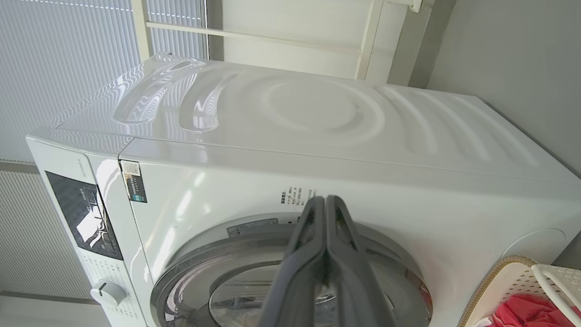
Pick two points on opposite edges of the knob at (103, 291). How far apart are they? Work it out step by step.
Physical span ≈ 5.4 cm
Edge pixels: (94, 285), (120, 301)
Span in the image = √((120 - 94)² + (301 - 285)²) = 31 px
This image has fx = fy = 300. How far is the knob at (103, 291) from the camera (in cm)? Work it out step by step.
Distance = focal length · physical span / span in the image = 300 · 5.4 / 31 = 52.3 cm
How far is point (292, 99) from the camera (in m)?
0.633
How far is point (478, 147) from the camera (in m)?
0.537
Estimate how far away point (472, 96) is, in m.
0.817
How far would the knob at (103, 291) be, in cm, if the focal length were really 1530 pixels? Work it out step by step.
Distance = focal length · physical span / span in the image = 1530 · 5.4 / 31 = 266.5 cm
